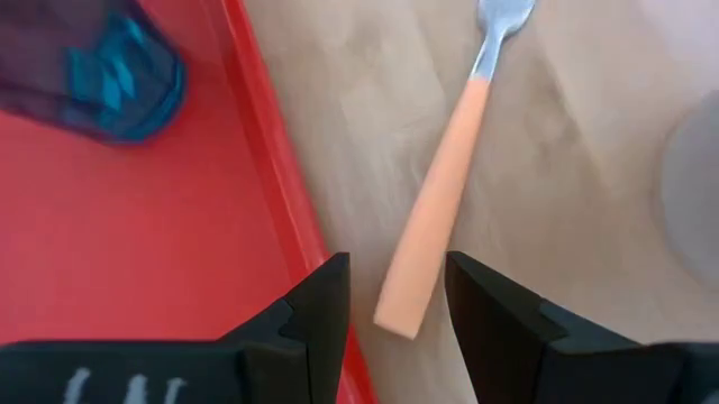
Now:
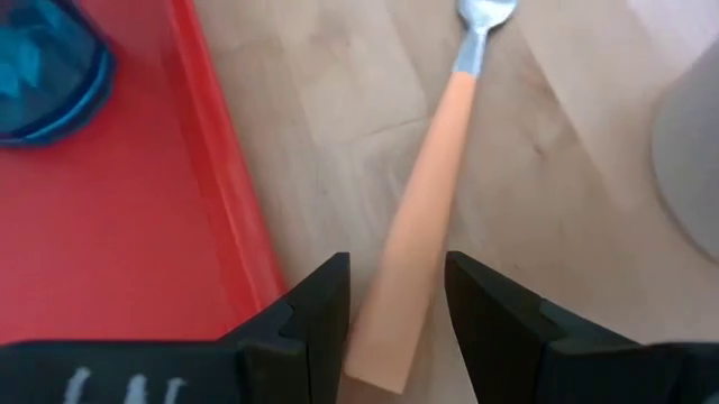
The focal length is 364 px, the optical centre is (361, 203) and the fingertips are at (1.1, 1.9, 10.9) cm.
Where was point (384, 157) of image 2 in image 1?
[408, 151]
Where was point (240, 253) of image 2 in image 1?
[297, 229]
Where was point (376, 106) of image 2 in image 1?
[403, 105]
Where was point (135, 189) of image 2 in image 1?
[210, 179]
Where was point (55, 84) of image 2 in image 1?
[147, 95]
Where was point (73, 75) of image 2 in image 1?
[158, 88]
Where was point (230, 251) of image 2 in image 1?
[288, 227]
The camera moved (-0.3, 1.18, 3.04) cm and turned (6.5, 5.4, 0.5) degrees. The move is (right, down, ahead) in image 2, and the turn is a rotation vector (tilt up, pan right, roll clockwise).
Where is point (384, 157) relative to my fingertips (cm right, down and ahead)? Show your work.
Same point in image 1: (408, 151)
Lens distortion: small
With the camera's turn undone = (408, 151) rotated by (-6.5, -5.4, -0.5) degrees = (373, 193)
Parallax in y = 193 − 157 = 36 px
Pixels from centre = 193 − 203 = -10 px
Depth = (focal length × move down − pixels from centre × move ahead) ÷ parallax = (364 × 1.18 − (-10) × 3.04) ÷ 36 = (429.52 − (-30.4)) ÷ 36 = 459.92 ÷ 36 = 12.8 cm
Right of the camera = (x − centre x) × depth ÷ focal length = (384 − 361) × 12.8 ÷ 364 = 0.8 cm
Down from the camera = (y − centre y) × depth ÷ focal length = (157 − 203) × 12.8 ÷ 364 = -1.6 cm
From the fingertips = (right, down, depth) − fingertips = (0.8, -1.6, 12.8) − (1.1, 1.9, 10.9) = (-0.3, -3.5, 1.9) cm
Between the fingers? no
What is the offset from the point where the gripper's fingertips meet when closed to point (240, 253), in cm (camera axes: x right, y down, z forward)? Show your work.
Same point in image 1: (297, 229)
Lens distortion: small
With the camera's turn undone = (297, 229) rotated by (-6.5, -5.4, -0.5) degrees = (260, 273)
Parallax in x = 260 − 240 = 20 px
Pixels from centre = 260 − 361 = -101 px
Depth = (focal length × move right − pixels from centre × move ahead) ÷ parallax = (364 × (-0.3) − (-101) × 3.04) ÷ 20 = (-109.2 − (-307.04)) ÷ 20 = 197.84 ÷ 20 = 9.9 cm
Right of the camera = (x − centre x) × depth ÷ focal length = (240 − 361) × 9.9 ÷ 364 = -3.3 cm
Down from the camera = (y − centre y) × depth ÷ focal length = (253 − 203) × 9.9 ÷ 364 = 1.4 cm
From the fingertips = (right, down, depth) − fingertips = (-3.3, 1.4, 9.9) − (1.1, 1.9, 10.9) = (-4.4, -0.5, -1.0) cm
Between the fingers? maybe
